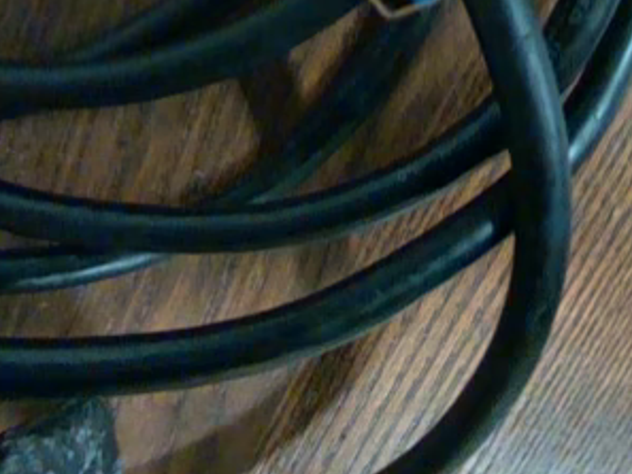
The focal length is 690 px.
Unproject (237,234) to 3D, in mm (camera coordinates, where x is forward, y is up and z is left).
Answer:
(90, 0, 9)

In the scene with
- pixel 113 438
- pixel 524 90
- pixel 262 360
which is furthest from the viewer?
pixel 113 438

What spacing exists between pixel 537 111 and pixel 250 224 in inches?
1.56

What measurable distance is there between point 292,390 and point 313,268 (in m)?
0.019

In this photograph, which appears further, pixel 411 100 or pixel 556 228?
pixel 411 100

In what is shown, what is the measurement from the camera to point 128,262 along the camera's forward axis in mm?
98

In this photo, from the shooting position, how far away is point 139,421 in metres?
0.111

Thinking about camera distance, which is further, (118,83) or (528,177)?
(118,83)

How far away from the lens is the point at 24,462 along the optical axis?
0.274ft

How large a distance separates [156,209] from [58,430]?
28 mm

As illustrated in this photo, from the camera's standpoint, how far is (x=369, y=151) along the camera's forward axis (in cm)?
9.5

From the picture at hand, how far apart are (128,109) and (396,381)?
5.3cm

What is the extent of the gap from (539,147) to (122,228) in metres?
0.053

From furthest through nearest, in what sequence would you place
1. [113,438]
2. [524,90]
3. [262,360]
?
[113,438] > [262,360] > [524,90]

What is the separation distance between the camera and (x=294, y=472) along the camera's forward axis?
10.9cm

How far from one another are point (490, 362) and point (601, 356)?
1.17 inches

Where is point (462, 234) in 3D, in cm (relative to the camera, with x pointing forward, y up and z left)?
(7.8, 0.0, -1.7)

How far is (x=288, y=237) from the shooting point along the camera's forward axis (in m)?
0.089

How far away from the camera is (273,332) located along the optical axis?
0.274 ft

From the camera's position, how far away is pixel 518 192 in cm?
6.9

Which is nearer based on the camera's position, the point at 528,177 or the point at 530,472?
the point at 528,177

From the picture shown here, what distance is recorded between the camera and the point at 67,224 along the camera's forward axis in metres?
0.094

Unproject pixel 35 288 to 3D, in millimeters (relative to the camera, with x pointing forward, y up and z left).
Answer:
(101, -7, 36)
